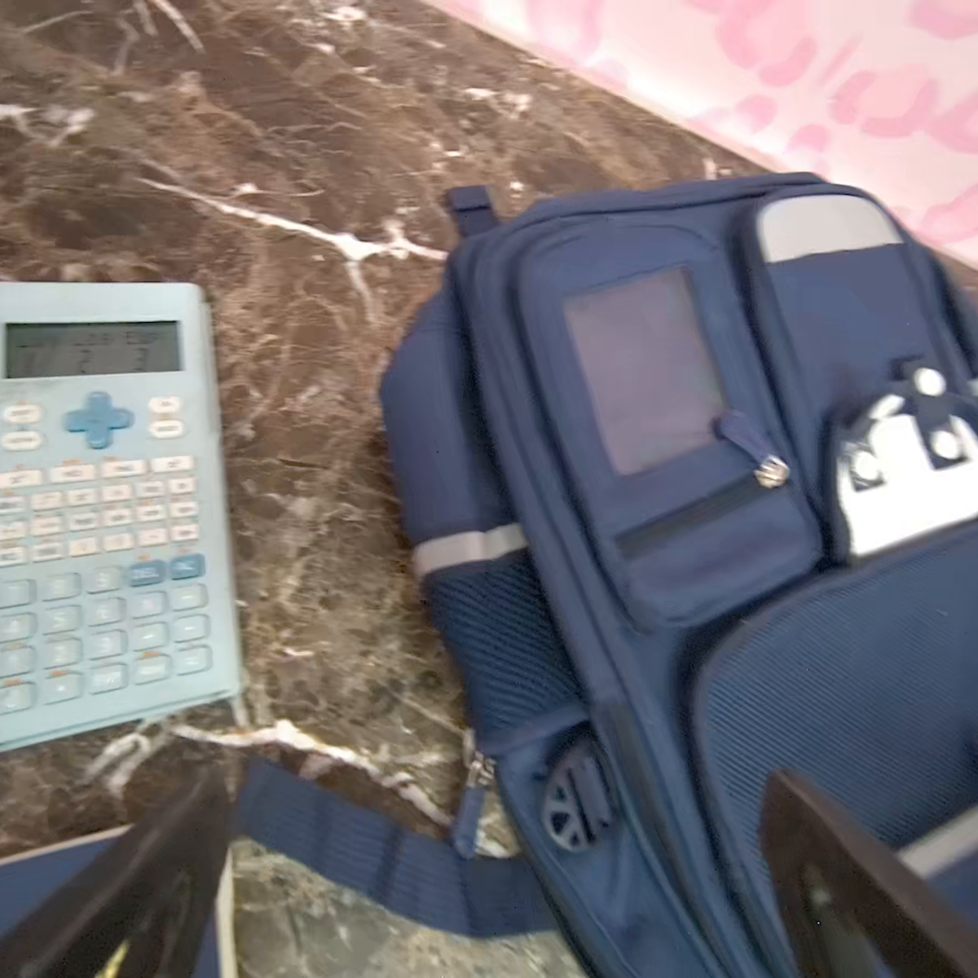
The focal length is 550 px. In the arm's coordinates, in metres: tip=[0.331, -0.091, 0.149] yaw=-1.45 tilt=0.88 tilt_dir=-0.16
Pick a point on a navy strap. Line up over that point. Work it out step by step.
Navy strap: pixel (475, 898)
Going straight down, the gripper lands at: (370, 753)
Error right in the picture ≈ 0.042 m
Error up in the picture ≈ -0.048 m
Picture right, in the arm's axes = (cos(yaw), sin(yaw)) = (cos(-1.45), sin(-1.45)) = (0.121, -0.993)
Picture up, in the arm's axes = (-sin(yaw), cos(yaw)) = (0.993, 0.121)
Move = error right · picture right + error up · picture up = 0.042 · (0.121, -0.993) + (-0.048) · (0.993, 0.121) = (-0.043, -0.048) m
Goal = tip + move = (0.331, -0.091) + (-0.043, -0.048) = (0.288, -0.139) m
Length of the move = √((-0.043)² + (-0.048)²) = 0.064 m
Lined up to begin with (within 0.02 m)? 0.064 ≥ 0.02, so no
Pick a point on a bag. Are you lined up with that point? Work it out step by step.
Bag: pixel (752, 568)
Going straight down, the gripper lands at: (370, 753)
Error right in the picture ≈ 0.147 m
Error up in the picture ≈ 0.067 m
Picture right, in the arm's axes = (cos(yaw), sin(yaw)) = (cos(-1.45), sin(-1.45)) = (0.121, -0.993)
Picture up, in the arm's axes = (-sin(yaw), cos(yaw)) = (0.993, 0.121)
Move = error right · picture right + error up · picture up = 0.147 · (0.121, -0.993) + 0.067 · (0.993, 0.121) = (0.084, -0.138) m
Goal = tip + move = (0.331, -0.091) + (0.084, -0.138) = (0.415, -0.229) m
Length of the move = √(0.084² + (-0.138)²) = 0.162 m
Lined up (within 0.02 m)? 0.162 ≥ 0.02, so no
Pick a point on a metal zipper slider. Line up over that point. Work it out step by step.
Metal zipper slider: pixel (736, 429)
Going straight down, the gripper lands at: (370, 753)
Error right in the picture ≈ 0.147 m
Error up in the picture ≈ 0.126 m
Picture right, in the arm's axes = (cos(yaw), sin(yaw)) = (cos(-1.45), sin(-1.45)) = (0.121, -0.993)
Picture up, in the arm's axes = (-sin(yaw), cos(yaw)) = (0.993, 0.121)
Move = error right · picture right + error up · picture up = 0.147 · (0.121, -0.993) + 0.126 · (0.993, 0.121) = (0.143, -0.131) m
Goal = tip + move = (0.331, -0.091) + (0.143, -0.131) = (0.474, -0.222) m
Length of the move = √(0.143² + (-0.131)²) = 0.194 m
Lined up to begin with (within 0.02 m)? 0.194 ≥ 0.02, so no
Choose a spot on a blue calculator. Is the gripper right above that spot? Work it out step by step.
Blue calculator: pixel (100, 623)
Going straight down, the gripper lands at: (370, 753)
Error right in the picture ≈ -0.098 m
Error up in the picture ≈ 0.041 m
Picture right, in the arm's axes = (cos(yaw), sin(yaw)) = (cos(-1.45), sin(-1.45)) = (0.121, -0.993)
Picture up, in the arm's axes = (-sin(yaw), cos(yaw)) = (0.993, 0.121)
Move = error right · picture right + error up · picture up = -0.098 · (0.121, -0.993) + 0.041 · (0.993, 0.121) = (0.029, 0.102) m
Goal = tip + move = (0.331, -0.091) + (0.029, 0.102) = (0.360, 0.011) m
Length of the move = √(0.029² + 0.102²) = 0.106 m
Lined up (within 0.02 m)? 0.106 ≥ 0.02, so no
